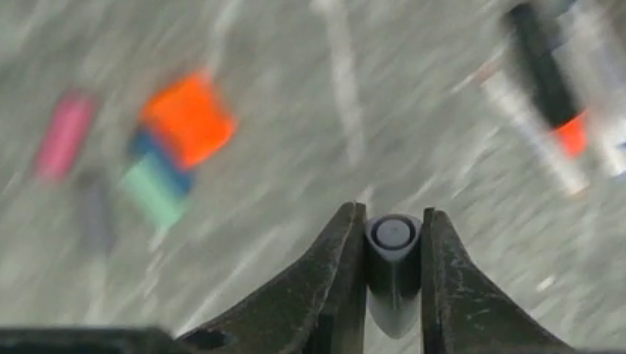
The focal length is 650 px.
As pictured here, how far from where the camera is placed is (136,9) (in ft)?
0.924

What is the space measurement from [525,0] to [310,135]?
149 mm

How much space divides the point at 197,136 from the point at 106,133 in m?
0.036

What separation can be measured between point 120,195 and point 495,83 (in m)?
0.203

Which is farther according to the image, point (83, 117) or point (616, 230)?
point (616, 230)

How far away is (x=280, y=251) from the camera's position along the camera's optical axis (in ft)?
1.072

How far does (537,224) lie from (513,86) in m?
0.089

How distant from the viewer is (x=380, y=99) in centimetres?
33.2

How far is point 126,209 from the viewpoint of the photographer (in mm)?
296

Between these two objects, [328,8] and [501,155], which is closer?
[328,8]

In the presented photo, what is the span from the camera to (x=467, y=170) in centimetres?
36.1

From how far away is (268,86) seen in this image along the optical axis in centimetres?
30.8

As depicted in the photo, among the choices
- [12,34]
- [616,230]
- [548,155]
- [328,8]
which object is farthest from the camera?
[616,230]

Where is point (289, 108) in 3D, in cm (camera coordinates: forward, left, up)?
(31.5, 1.0, 3.3)

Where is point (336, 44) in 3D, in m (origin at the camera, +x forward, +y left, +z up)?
(0.318, -0.012, 0.064)

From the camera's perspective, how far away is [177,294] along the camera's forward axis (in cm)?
31.1

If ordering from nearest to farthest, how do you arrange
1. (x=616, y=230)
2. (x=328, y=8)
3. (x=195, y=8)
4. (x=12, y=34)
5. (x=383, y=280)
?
(x=383, y=280)
(x=12, y=34)
(x=195, y=8)
(x=328, y=8)
(x=616, y=230)

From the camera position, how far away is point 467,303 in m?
0.088

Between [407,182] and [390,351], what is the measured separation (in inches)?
3.74

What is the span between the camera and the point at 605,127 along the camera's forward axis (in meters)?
0.389

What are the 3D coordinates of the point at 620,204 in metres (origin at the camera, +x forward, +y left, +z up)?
(0.415, -0.208, -0.020)

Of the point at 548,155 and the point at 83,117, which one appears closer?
the point at 83,117

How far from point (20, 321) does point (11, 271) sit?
0.021 m
